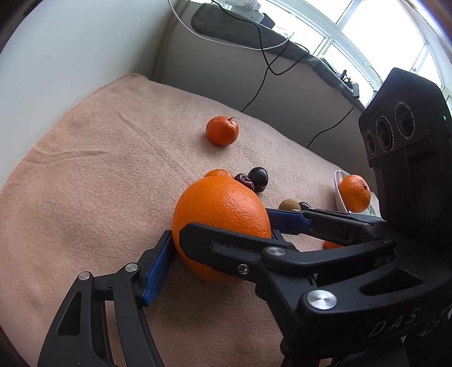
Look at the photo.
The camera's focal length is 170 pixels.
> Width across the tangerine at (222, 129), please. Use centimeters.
~4.0 cm.
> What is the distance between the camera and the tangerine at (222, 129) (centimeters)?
~19.6 cm.
